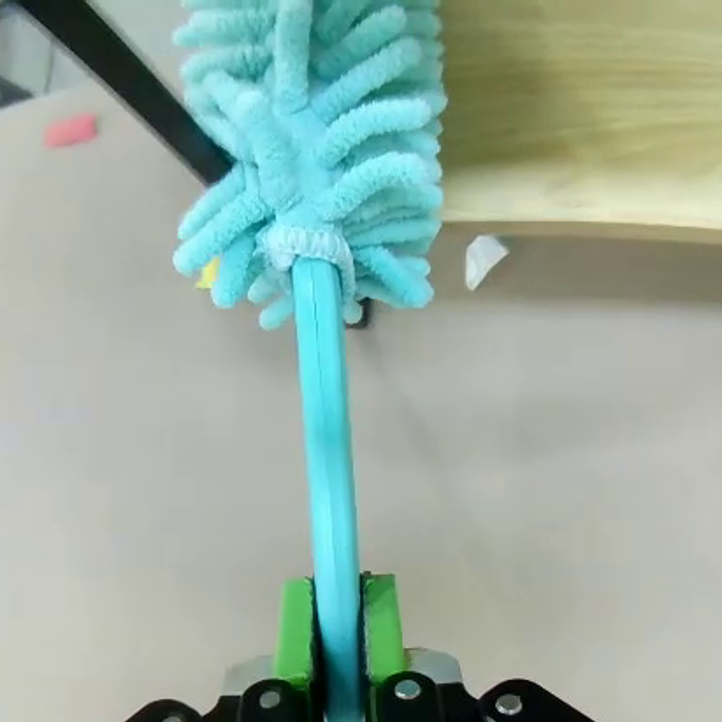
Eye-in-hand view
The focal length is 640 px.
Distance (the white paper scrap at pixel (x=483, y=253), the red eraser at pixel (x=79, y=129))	12.2 in
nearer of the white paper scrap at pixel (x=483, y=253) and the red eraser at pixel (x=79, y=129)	the white paper scrap
